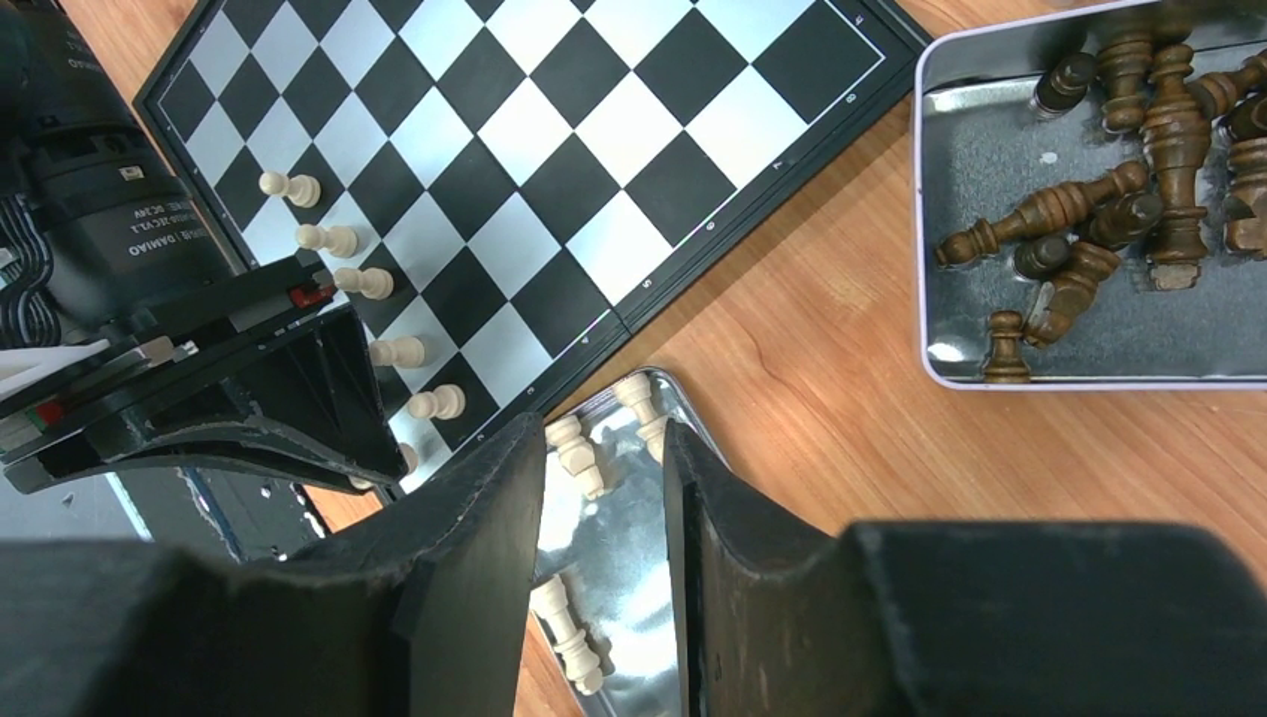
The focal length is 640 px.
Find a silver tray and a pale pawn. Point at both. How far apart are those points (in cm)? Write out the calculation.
Silver tray: at (599, 544), depth ≈ 30.3 cm
Pale pawn: at (314, 238), depth ≈ 30.6 cm
Difference in the image plane ≈ 20.0 cm
Depth difference = 30.6 - 30.3 = 0.3 cm
Total distance = √(difference in the image plane² + depth difference²) = √(20.0² + 0.3²) = 20.0 cm
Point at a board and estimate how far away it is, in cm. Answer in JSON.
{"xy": [552, 145], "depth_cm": 28.6}
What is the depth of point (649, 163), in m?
0.270
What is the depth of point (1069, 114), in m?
0.235
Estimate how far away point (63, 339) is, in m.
0.194
